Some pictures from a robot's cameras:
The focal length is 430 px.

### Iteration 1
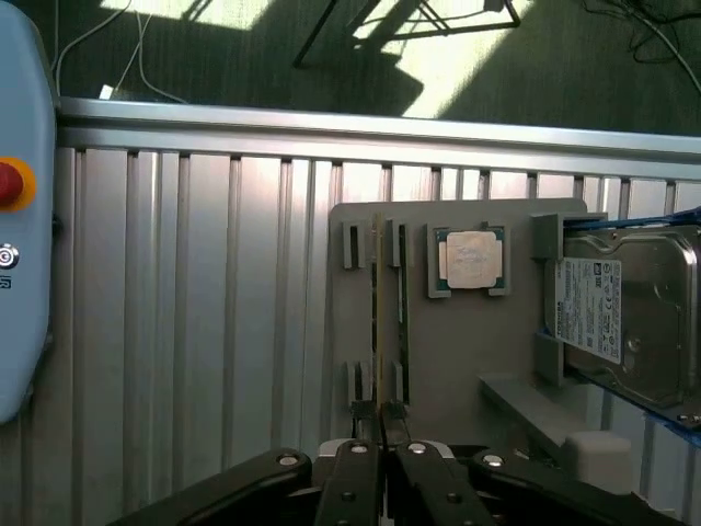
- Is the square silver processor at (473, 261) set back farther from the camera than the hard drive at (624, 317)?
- yes
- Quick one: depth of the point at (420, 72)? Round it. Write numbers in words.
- forty-six inches

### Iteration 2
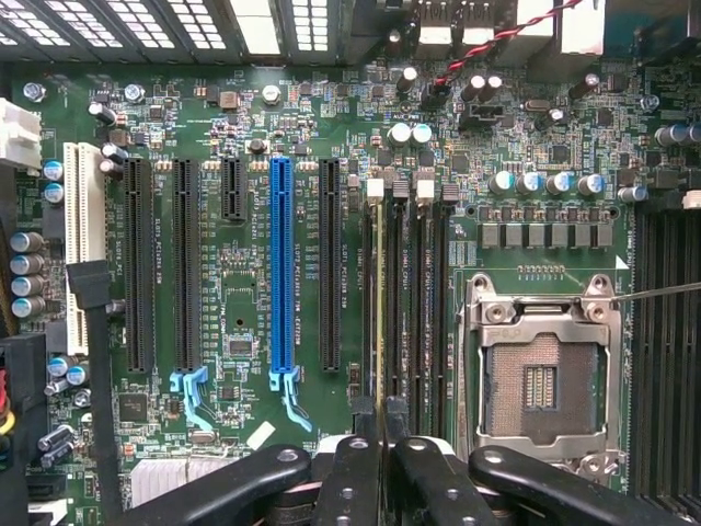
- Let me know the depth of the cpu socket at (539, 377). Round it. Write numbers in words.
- eight inches
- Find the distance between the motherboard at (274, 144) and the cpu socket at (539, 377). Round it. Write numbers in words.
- six inches
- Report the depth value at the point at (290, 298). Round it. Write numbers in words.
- seven inches
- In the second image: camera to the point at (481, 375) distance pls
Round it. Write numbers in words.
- eight inches
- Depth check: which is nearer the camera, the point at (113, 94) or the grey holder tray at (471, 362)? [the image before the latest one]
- the grey holder tray at (471, 362)
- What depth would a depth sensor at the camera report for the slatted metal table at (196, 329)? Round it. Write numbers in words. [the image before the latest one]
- thirteen inches
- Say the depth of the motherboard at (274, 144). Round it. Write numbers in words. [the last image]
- seven inches
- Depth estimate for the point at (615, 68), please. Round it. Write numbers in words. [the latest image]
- eight inches
